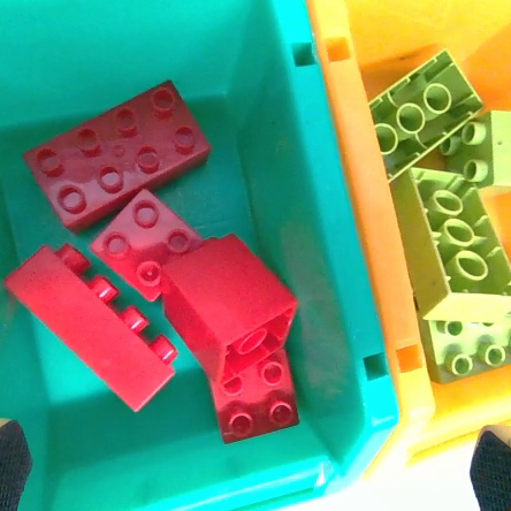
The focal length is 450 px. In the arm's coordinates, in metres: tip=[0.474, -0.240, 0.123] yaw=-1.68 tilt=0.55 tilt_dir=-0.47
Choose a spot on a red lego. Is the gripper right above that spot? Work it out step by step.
Red lego: at (145, 236)
Going straight down, the gripper lands at: (196, 373)
Offset right in the picture ≈ -0.022 m
Offset up in the picture ≈ 0.055 m
Picture right, in the arm's axes = (cos(yaw), sin(yaw)) = (cos(-1.68), sin(-1.68)) = (-0.109, -0.994)
Picture up, in the arm's axes = (-sin(yaw), cos(yaw)) = (0.994, -0.109)
Move = offset right * picture right + offset up * picture up = -0.022 * (-0.109, -0.994) + 0.055 * (0.994, -0.109) = (0.057, 0.016) m
Goal = tip + move = (0.474, -0.240) + (0.057, 0.016) = (0.531, -0.224) m
Length of the move = sqrt(0.057^2 + 0.016^2) = 0.059 m
Lined up (within 0.02 m)? 0.059 >= 0.02, so no
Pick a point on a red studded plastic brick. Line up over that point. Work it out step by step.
Red studded plastic brick: at (140, 144)
Going straight down, the gripper lands at: (196, 373)
Offset right in the picture ≈ -0.024 m
Offset up in the picture ≈ 0.090 m
Picture right, in the arm's axes = (cos(yaw), sin(yaw)) = (cos(-1.68), sin(-1.68)) = (-0.109, -0.994)
Picture up, in the arm's axes = (-sin(yaw), cos(yaw)) = (0.994, -0.109)
Move = offset right * picture right + offset up * picture up = -0.024 * (-0.109, -0.994) + 0.090 * (0.994, -0.109) = (0.092, 0.014) m
Goal = tip + move = (0.474, -0.240) + (0.092, 0.014) = (0.566, -0.226) m
Length of the move = sqrt(0.092^2 + 0.014^2) = 0.093 m
Lined up already (within 0.02 m)? 0.093 >= 0.02, so no
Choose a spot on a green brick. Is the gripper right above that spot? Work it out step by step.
Green brick: at (427, 106)
Going straight down, the gripper lands at: (196, 373)
Offset right in the picture ≈ 0.092 m
Offset up in the picture ≈ 0.112 m
Picture right, in the arm's axes = (cos(yaw), sin(yaw)) = (cos(-1.68), sin(-1.68)) = (-0.109, -0.994)
Picture up, in the arm's axes = (-sin(yaw), cos(yaw)) = (0.994, -0.109)
Move = offset right * picture right + offset up * picture up = 0.092 * (-0.109, -0.994) + 0.112 * (0.994, -0.109) = (0.101, -0.104) m
Goal = tip + move = (0.474, -0.240) + (0.101, -0.104) = (0.575, -0.344) m
Length of the move = sqrt(0.101^2 + (-0.104)^2) = 0.145 m
Lined up (within 0.02 m)? 0.145 >= 0.02, so no
